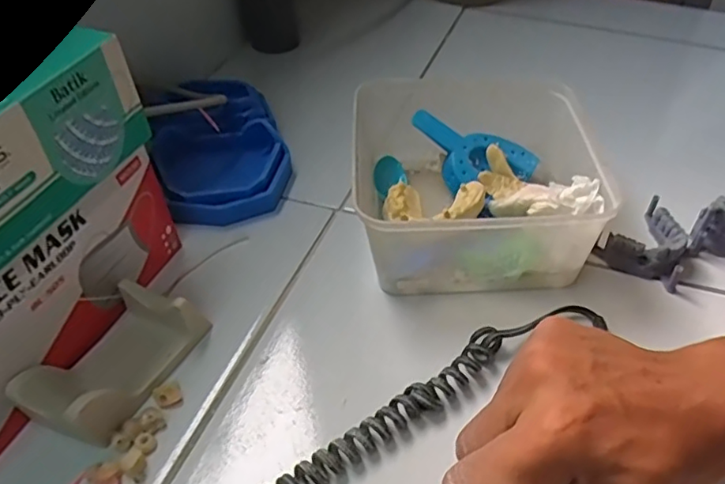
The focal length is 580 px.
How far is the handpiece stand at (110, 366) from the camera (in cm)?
31.4
